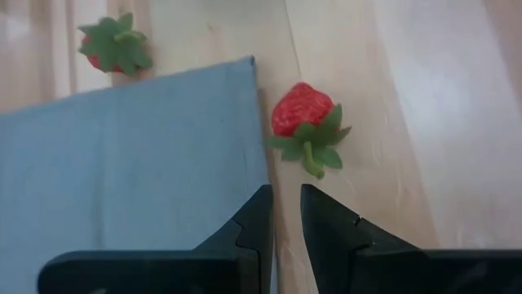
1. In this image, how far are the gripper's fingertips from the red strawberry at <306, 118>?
~32 mm.
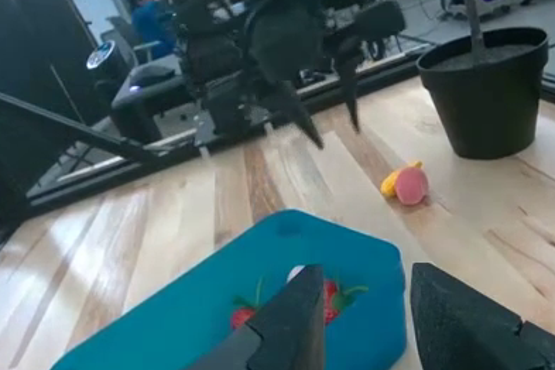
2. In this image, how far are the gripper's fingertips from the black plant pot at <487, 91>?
~346 mm.
